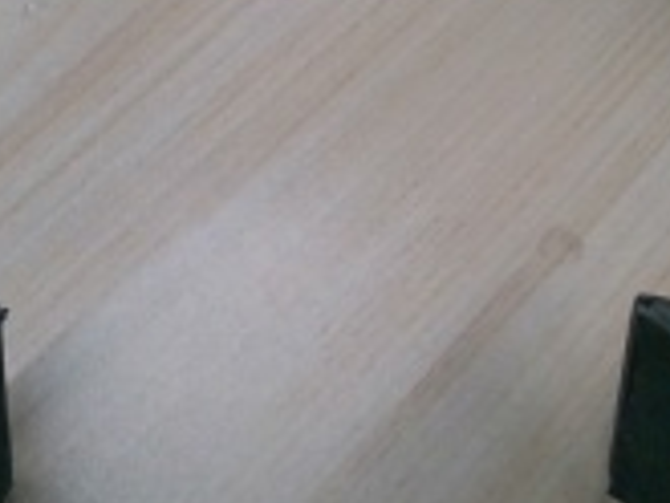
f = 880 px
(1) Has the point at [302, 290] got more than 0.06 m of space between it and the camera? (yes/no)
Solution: Yes
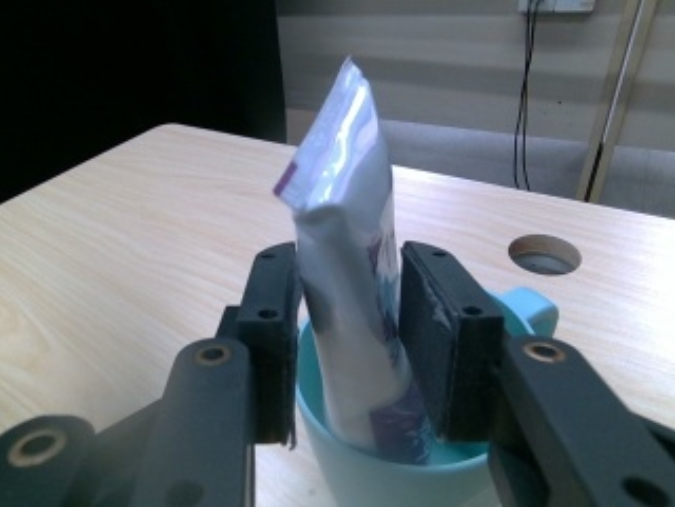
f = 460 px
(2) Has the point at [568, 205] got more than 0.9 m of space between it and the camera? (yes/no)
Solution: No
